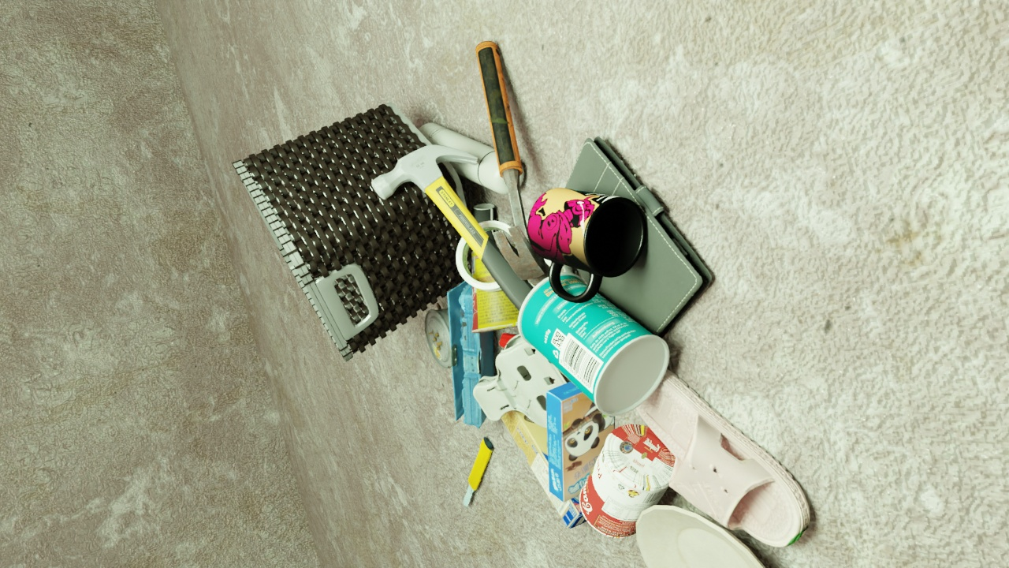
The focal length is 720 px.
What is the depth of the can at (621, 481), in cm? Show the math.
Opposite edges: (651, 429), (602, 533)
Actual size across the view ≈ 13.6 cm
Apparent size = √((651 - 602)² + (533 - 429)²) = 115 px
Distance = focal length · actual size / apparent size = 720 · 13.6 / 115 = 85.1 cm
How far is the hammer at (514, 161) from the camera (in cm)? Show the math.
Opposite edges: (483, 41), (537, 279)
Actual size across the view ≈ 29.5 cm
Apparent size = √((537 - 483)² + (279 - 41)²) = 244 px
Distance = focal length · actual size / apparent size = 720 · 29.5 / 244 = 87.0 cm
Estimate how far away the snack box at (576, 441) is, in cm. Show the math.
Opposite edges: (569, 382), (572, 499)
Actual size across the view ≈ 14.8 cm
Apparent size = √((572 - 569)² + (499 - 382)²) = 117 px
Distance = focal length · actual size / apparent size = 720 · 14.8 / 117 = 91.1 cm
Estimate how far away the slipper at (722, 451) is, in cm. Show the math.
Opposite edges: (639, 405), (798, 538)
Actual size across the view ≈ 21.8 cm
Apparent size = √((798 - 639)² + (538 - 405)²) = 207 px
Distance = focal length · actual size / apparent size = 720 · 21.8 / 207 = 75.8 cm
